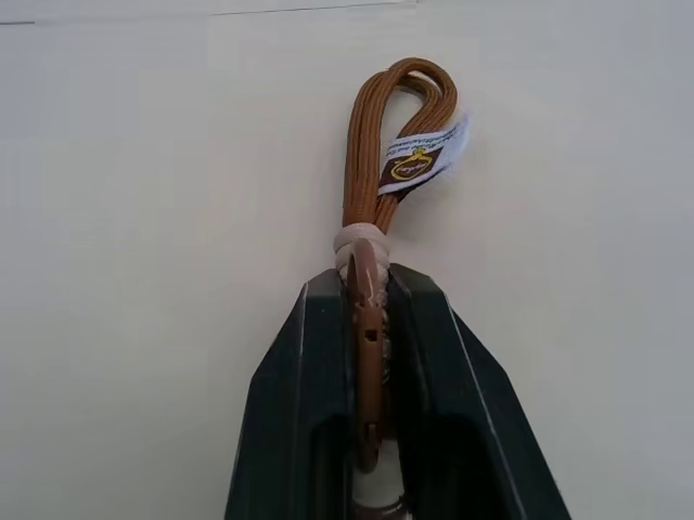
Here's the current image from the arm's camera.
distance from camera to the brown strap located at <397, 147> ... 11 centimetres
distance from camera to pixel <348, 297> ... 8 centimetres
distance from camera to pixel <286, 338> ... 7 centimetres
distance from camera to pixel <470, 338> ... 7 centimetres
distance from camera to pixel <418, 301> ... 7 centimetres
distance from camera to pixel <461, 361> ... 6 centimetres
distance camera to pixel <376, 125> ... 11 centimetres
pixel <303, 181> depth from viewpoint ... 13 centimetres
